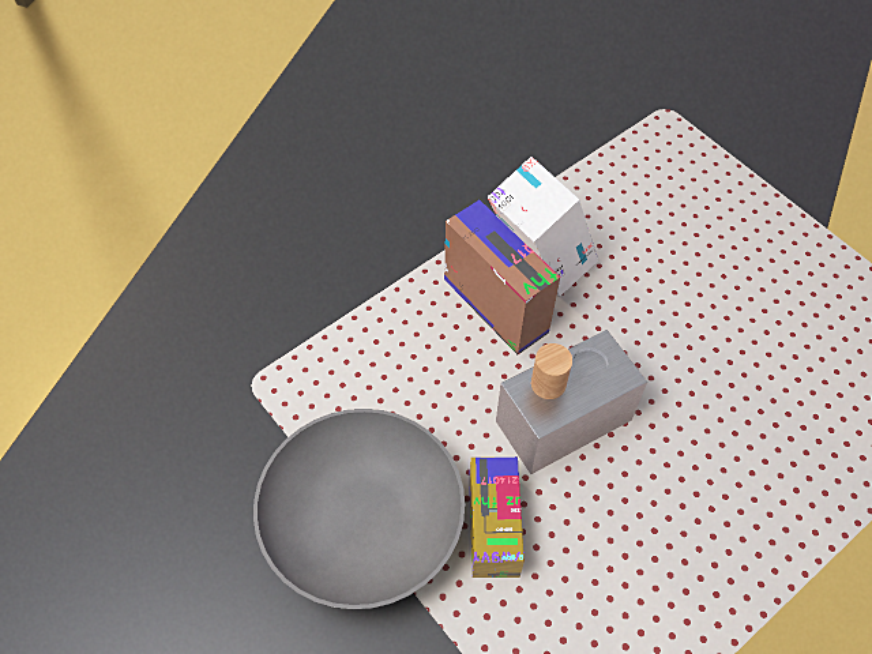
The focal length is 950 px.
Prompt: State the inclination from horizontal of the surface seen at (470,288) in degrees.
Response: 90°

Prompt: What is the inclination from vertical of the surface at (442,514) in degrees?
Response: 47°

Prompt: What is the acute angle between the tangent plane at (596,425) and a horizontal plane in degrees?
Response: 90°

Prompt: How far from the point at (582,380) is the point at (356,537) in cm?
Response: 21.4 centimeters

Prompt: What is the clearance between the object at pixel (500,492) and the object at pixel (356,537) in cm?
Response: 0.6 centimeters

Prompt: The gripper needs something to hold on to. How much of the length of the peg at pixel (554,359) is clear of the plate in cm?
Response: 3.8 centimeters

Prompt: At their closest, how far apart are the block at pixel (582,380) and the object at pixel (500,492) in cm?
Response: 1.3 centimeters

